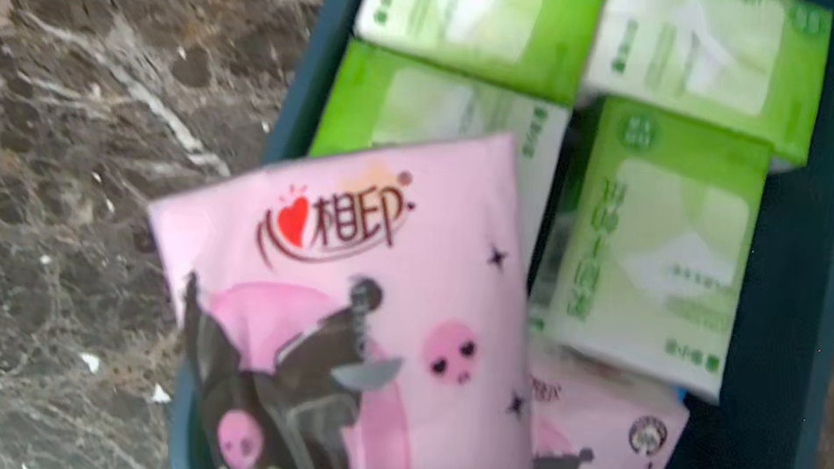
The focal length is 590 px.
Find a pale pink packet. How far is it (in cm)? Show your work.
Pixel: (344, 269)
Endpoints: (211, 447), (529, 411)
Size in the image = sqrt((529 - 211)^2 + (447 - 411)^2) = 320 px
Real size: about 3.8 cm
Distance = focal length * real size / size in the image = 590 * 3.8 / 320 = 7.0 cm
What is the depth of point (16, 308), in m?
0.22
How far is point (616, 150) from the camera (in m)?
0.18
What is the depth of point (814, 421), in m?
0.16
